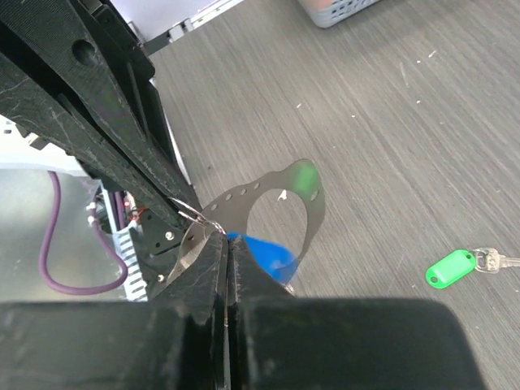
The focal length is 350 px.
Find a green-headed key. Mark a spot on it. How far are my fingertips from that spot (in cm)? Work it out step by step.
Where the fingertips would meet: pixel (228, 242), depth ≈ 14.9 cm
Green-headed key: pixel (456, 264), depth ≈ 33.8 cm
Ahead = object depth − fingertip depth = 33.8 − 14.9 = 18.9 cm
Right of the fingertips ≈ 21.7 cm
Down from the fingertips ≈ 4.5 cm
Total distance = √(ahead² + right² + down²) = √(18.9² + 21.7² + 4.5²) = 29.1 cm
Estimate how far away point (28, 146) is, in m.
0.34
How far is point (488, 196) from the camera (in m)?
0.35
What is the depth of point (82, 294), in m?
0.45
